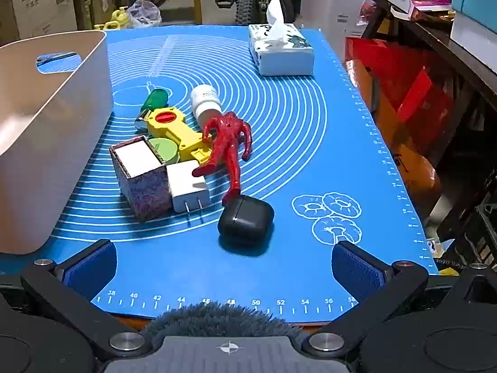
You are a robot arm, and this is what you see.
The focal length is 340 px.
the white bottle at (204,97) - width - 0.037 m
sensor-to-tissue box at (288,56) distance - 0.534 m
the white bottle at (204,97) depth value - 0.431 m
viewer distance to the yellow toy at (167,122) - 0.409 m
